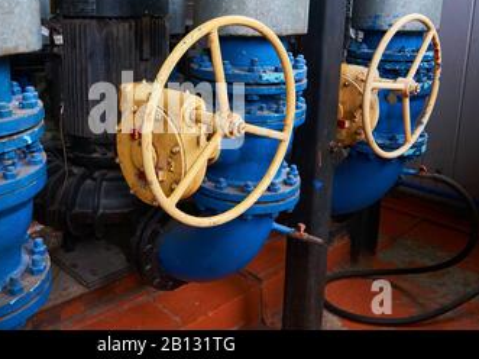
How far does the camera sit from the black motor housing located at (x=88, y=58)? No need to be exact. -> Roughly 206 centimeters.
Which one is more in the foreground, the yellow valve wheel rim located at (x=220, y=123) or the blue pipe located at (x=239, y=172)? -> The yellow valve wheel rim.
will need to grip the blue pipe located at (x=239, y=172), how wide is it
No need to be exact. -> Roughly 24 centimeters.
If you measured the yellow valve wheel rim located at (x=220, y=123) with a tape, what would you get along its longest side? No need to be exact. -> Roughly 47 centimeters.
